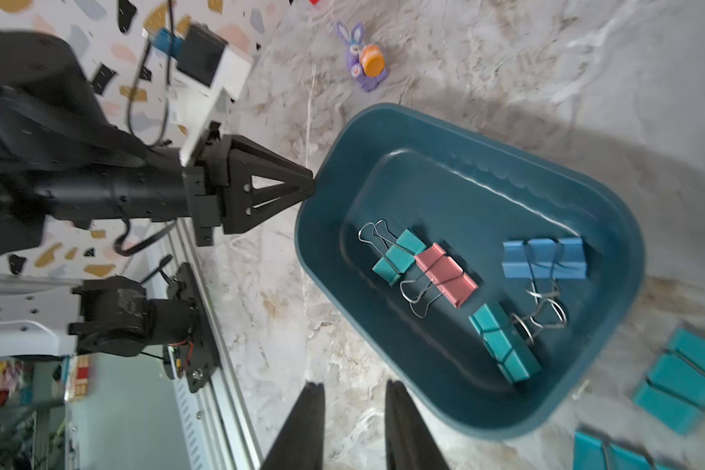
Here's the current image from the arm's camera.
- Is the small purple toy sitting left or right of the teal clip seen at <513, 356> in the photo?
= left
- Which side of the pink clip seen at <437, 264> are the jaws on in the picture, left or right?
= left
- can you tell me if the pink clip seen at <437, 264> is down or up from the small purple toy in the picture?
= down
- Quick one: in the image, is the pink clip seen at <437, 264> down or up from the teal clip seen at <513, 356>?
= up
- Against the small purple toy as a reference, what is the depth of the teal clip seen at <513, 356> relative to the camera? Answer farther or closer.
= closer
